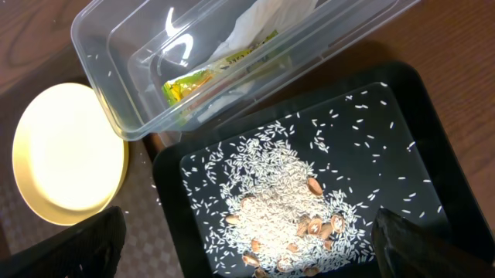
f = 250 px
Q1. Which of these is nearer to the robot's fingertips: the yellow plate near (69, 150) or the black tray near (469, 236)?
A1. the black tray

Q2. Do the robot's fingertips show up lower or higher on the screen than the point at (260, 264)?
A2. higher

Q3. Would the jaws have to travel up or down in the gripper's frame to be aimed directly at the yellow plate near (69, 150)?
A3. down

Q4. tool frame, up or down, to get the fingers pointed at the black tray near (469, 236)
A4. down

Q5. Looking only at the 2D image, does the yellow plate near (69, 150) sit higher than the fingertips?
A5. yes

